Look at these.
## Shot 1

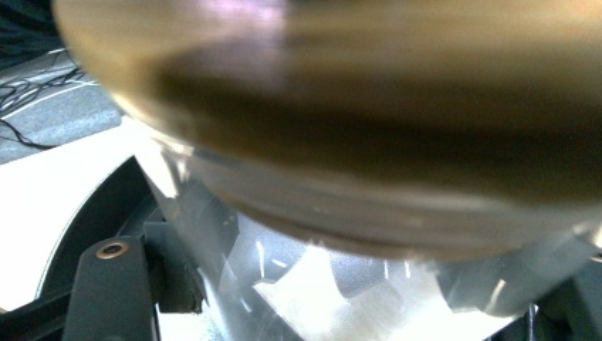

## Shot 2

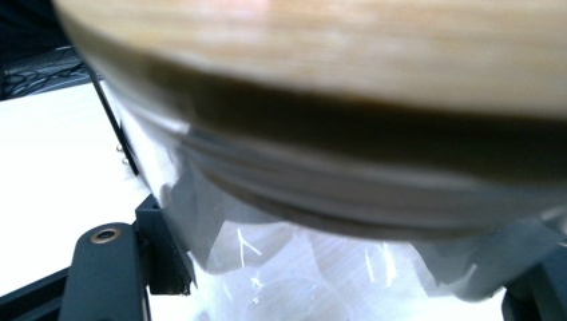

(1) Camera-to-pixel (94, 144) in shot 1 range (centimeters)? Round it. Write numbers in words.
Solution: Twenty-nine centimetres.
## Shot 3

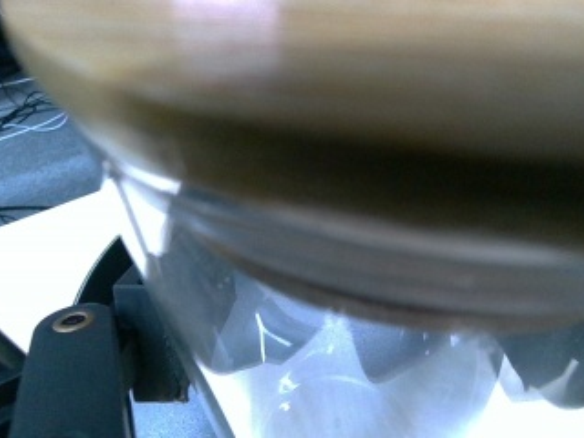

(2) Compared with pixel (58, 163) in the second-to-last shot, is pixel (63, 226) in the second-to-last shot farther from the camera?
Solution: No.
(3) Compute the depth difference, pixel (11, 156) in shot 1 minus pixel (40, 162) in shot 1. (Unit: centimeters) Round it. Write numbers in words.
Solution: Ninety-two centimetres.
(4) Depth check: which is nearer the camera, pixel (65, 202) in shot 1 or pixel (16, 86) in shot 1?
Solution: Pixel (65, 202) in shot 1.
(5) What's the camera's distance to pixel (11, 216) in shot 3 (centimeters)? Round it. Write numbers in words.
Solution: One hundred thirty centimetres.
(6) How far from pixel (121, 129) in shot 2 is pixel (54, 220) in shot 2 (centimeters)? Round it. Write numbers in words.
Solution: Nine centimetres.
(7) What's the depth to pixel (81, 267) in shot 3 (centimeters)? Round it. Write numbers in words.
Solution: Thirty-one centimetres.
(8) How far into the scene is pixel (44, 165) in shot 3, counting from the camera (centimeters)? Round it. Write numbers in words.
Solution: One hundred fifty centimetres.
